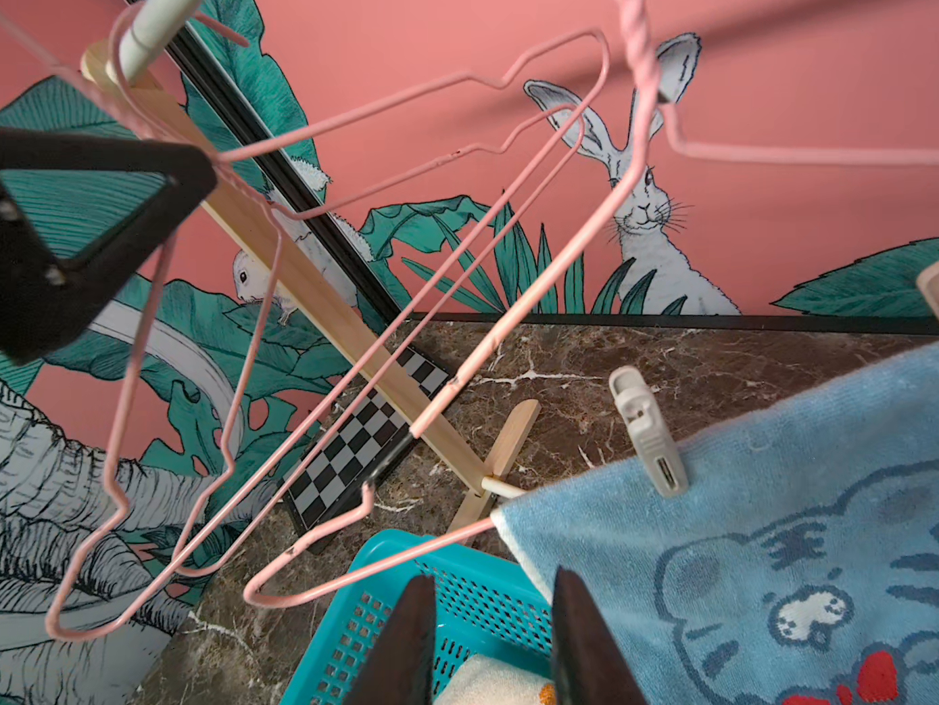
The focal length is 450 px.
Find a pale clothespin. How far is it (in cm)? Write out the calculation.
Pixel: (635, 401)
Endpoints: (619, 368), (677, 495)
Apparent size = √((677 − 619)² + (495 − 368)²) = 140 px
True size ≈ 5.4 cm
Depth = focal length × true size / apparent size = 450 × 5.4 / 140 = 17.4 cm
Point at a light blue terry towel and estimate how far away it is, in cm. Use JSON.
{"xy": [810, 593], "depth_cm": 23.2}
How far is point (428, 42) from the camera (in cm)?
47.6
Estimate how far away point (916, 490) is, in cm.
21.6
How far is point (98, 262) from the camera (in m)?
0.152
